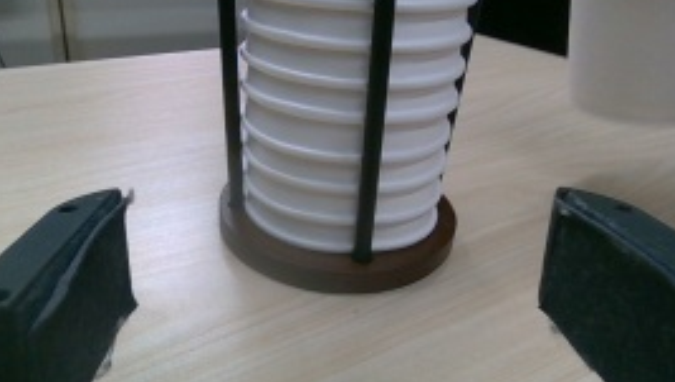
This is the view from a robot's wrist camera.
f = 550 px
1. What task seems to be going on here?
A gripper seems to be working near a holder with a stack of white cups on a table.
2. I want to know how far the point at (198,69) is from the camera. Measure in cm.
47.3 centimeters.
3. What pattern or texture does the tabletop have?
Light wood grain
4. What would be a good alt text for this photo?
Two dark gripper fingers in front of a stack of white ridged cups in a holder with black rods and a round brown base.
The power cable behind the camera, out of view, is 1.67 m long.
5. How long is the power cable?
The power cable is 1.67 m long.
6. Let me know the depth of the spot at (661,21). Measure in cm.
24.1 centimeters.
